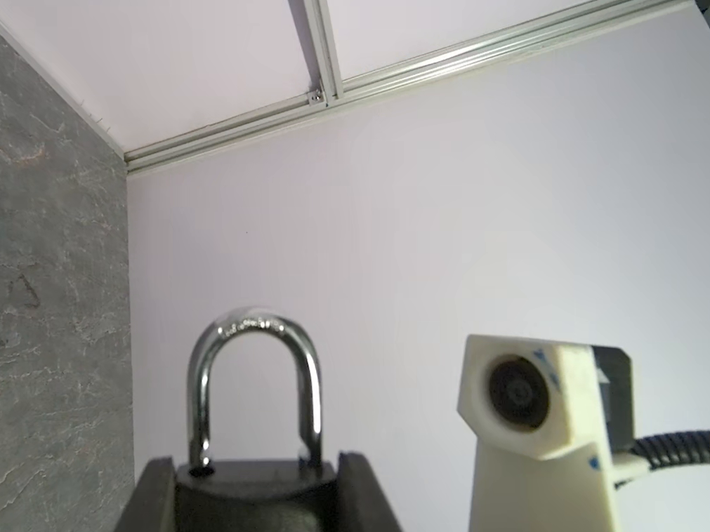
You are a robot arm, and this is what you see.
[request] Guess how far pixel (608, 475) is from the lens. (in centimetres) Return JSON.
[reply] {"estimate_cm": 15.4}
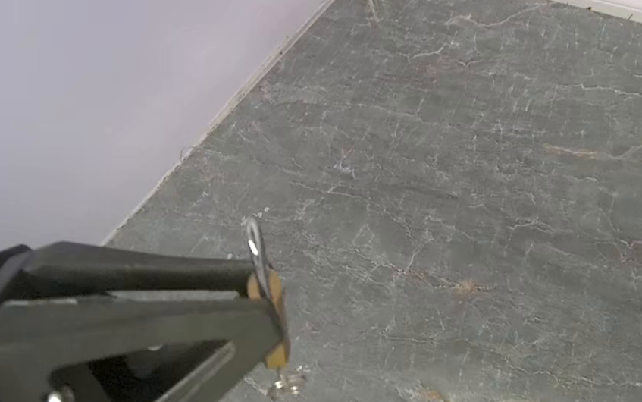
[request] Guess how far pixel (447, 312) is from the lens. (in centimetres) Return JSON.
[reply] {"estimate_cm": 45.4}
